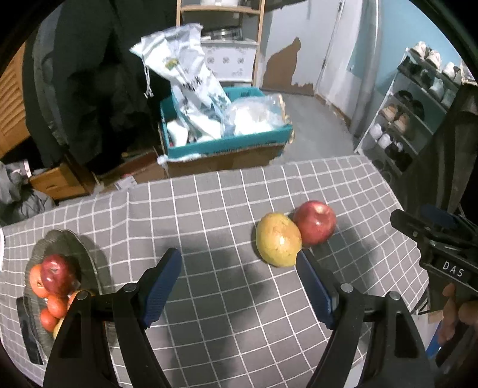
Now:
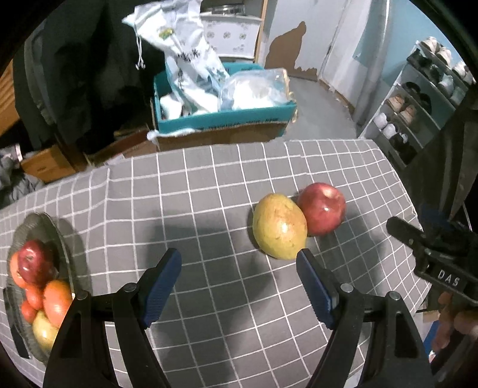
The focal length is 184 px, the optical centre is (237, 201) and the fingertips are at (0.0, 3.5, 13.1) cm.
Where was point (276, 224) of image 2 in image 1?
[275, 237]
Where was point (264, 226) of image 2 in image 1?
[265, 240]
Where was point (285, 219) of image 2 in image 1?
[282, 233]
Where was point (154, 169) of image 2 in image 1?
[169, 193]
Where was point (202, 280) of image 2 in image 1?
[214, 287]
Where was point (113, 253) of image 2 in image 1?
[136, 266]
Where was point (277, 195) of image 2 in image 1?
[275, 213]
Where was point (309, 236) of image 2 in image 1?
[303, 246]
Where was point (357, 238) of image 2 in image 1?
[349, 246]
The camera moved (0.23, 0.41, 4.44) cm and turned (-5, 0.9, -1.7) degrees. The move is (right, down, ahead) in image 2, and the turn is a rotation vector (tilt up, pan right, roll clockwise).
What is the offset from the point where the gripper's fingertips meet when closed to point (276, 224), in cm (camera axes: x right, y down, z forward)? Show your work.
In image 1: (275, 237)
Lens distortion: small
Without the rotation = (275, 237) rotated by (5, -0.9, 1.7) degrees = (271, 222)
Shift in x = 271 - 276 = -5 px, too small to triangulate
Depth ≈ 18.6 cm
Right of the camera = (x - centre x) * depth / focal length = (276 - 237) * 18.6 / 184 = 3.9 cm
Down from the camera = (y - centre y) * depth / focal length = (224 - 201) * 18.6 / 184 = 2.3 cm
From the fingertips = (right, down, depth) - fingertips = (3.9, 2.3, 18.6) - (0.0, 3.5, 13.1) = (3.9, -1.2, 5.5) cm
Between the fingers? no
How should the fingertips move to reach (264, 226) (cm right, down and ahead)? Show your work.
In image 1: (265, 240)
Lens distortion: small
Without the rotation = (265, 240) rotated by (5, -0.9, 1.7) degrees = (261, 224)
Shift in x = 261 - 264 = -3 px, too small to triangulate
Depth ≈ 19.2 cm
Right of the camera = (x - centre x) * depth / focal length = (264 - 237) * 19.2 / 184 = 2.8 cm
Down from the camera = (y - centre y) * depth / focal length = (226 - 201) * 19.2 / 184 = 2.6 cm
From the fingertips = (right, down, depth) - fingertips = (2.8, 2.6, 19.2) - (0.0, 3.5, 13.1) = (2.8, -0.9, 6.1) cm
Between the fingers? no
